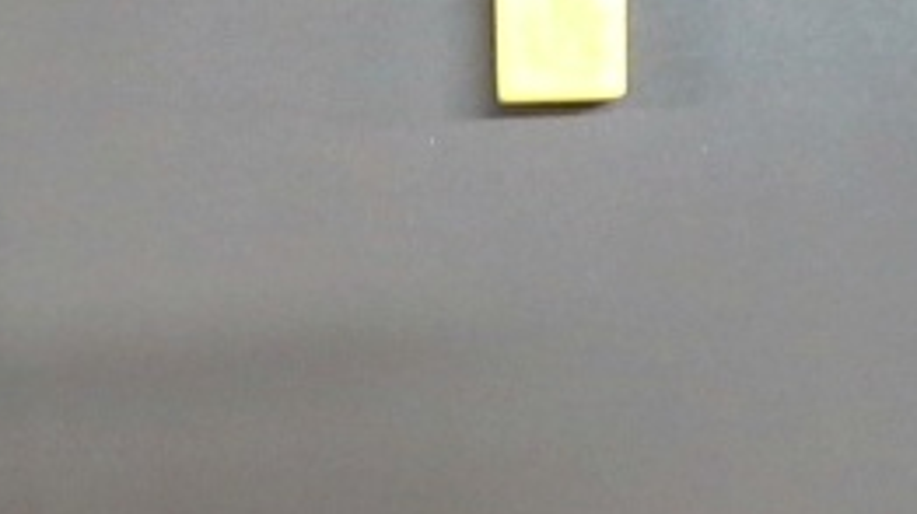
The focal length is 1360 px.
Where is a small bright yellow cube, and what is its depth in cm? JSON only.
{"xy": [558, 15], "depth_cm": 54.0}
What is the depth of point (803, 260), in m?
0.581
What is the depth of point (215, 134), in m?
0.583
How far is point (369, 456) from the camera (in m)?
0.611
